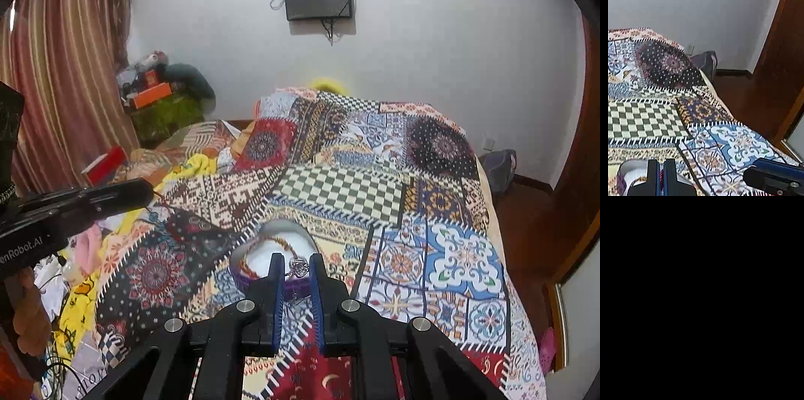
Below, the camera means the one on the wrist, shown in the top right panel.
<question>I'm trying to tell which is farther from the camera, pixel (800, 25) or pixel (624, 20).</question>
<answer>pixel (800, 25)</answer>
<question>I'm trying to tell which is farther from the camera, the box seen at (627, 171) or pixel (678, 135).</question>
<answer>pixel (678, 135)</answer>
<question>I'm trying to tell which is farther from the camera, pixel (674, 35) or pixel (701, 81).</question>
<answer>pixel (674, 35)</answer>
